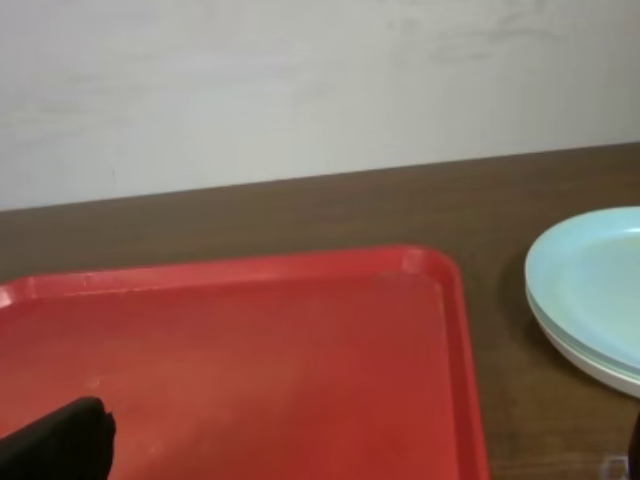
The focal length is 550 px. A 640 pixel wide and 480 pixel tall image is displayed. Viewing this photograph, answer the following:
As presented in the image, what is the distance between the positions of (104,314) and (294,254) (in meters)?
0.162

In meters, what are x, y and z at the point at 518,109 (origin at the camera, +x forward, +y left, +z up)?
(0.574, -0.217, 0.142)

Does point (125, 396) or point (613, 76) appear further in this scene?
point (613, 76)

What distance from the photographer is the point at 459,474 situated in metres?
0.269

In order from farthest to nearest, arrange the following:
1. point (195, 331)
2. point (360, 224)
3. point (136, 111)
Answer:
point (136, 111) > point (360, 224) > point (195, 331)

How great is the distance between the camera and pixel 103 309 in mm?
465

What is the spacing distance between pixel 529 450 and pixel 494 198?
0.290 m

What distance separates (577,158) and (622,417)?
1.170ft

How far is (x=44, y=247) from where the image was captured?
1.947 ft

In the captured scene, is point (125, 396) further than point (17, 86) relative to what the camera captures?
No

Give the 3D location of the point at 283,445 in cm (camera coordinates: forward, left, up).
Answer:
(30.7, 1.9, -11.4)

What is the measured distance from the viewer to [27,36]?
23.48 inches

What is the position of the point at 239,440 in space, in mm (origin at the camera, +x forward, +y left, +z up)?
(317, 45, -114)

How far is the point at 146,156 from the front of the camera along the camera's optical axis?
0.654 m

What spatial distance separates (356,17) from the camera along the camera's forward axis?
0.545m

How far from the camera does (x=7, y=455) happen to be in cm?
7.5

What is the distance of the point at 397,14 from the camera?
1.769ft

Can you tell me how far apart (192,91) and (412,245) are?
1.056ft

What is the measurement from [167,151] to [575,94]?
1.514 ft

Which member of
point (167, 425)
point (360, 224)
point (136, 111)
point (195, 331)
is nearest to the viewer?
point (167, 425)

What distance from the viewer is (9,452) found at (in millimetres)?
76

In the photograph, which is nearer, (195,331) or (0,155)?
(195,331)

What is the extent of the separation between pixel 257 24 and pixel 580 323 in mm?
423
